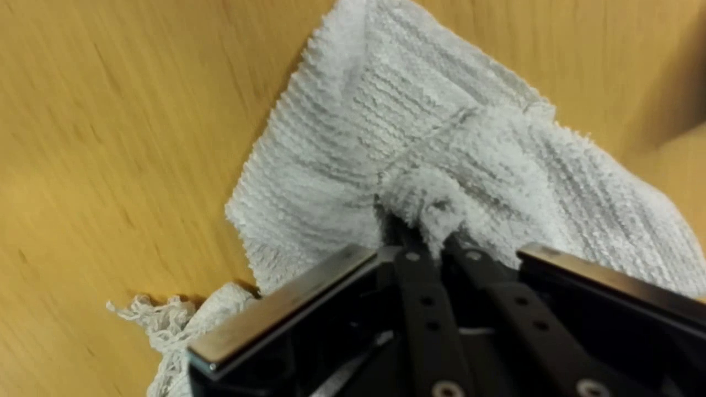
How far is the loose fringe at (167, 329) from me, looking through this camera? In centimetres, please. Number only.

20.2

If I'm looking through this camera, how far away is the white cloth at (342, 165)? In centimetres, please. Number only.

15.7

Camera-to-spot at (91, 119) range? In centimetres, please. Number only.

16.8

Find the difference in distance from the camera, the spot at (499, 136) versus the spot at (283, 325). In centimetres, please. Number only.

5.8

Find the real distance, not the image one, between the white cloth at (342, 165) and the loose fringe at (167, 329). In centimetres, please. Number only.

12.6

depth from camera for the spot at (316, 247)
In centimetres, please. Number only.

16.4

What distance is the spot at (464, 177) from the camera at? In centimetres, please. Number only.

14.9

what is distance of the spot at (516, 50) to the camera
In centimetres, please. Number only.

15.7

